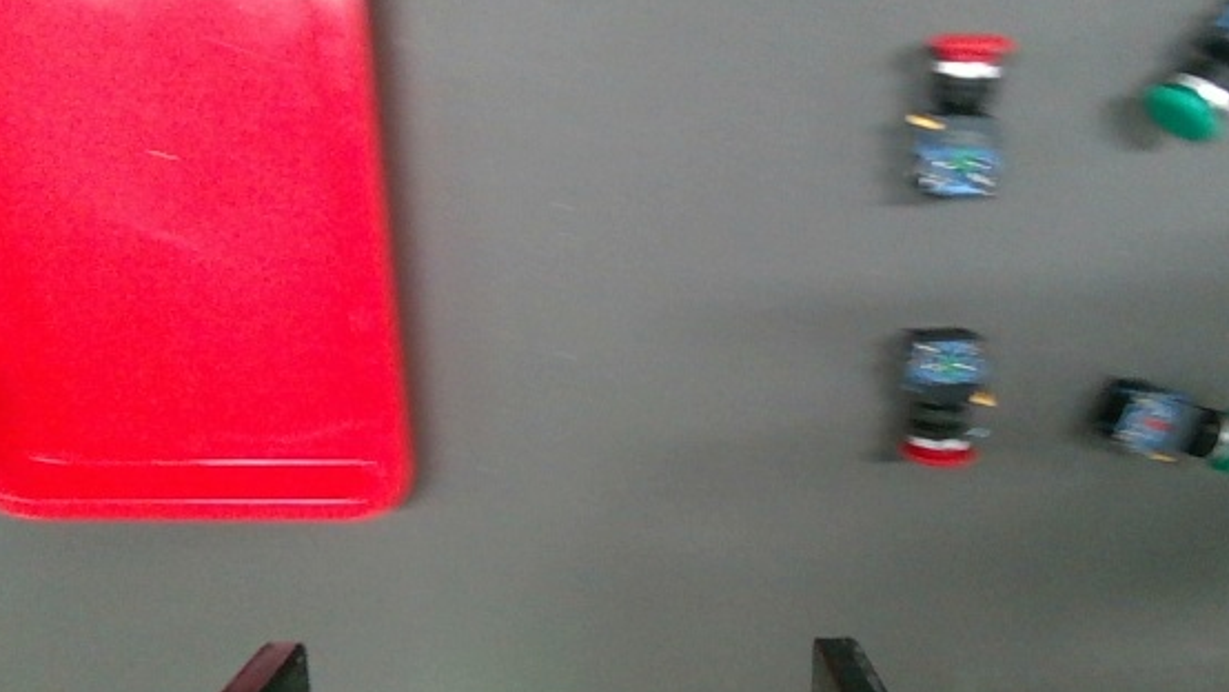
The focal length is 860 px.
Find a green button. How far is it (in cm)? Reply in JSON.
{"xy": [1172, 103], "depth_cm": 42.7}
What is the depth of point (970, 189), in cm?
44.0
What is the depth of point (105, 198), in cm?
47.1
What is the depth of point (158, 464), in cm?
52.7
